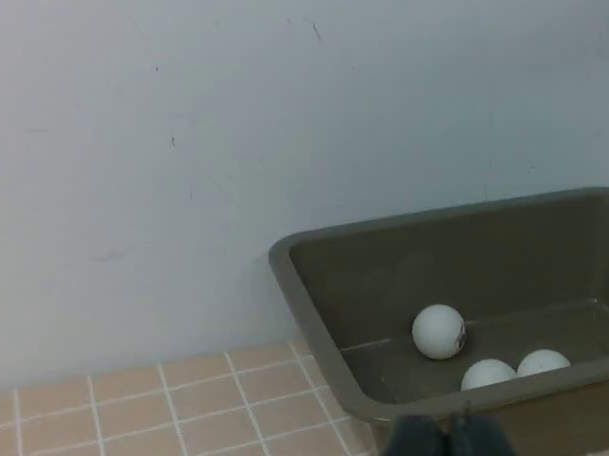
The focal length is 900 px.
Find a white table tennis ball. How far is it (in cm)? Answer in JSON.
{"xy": [438, 330], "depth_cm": 65.2}
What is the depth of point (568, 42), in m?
0.669
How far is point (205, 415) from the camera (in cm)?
61.3
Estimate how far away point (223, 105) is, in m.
0.601
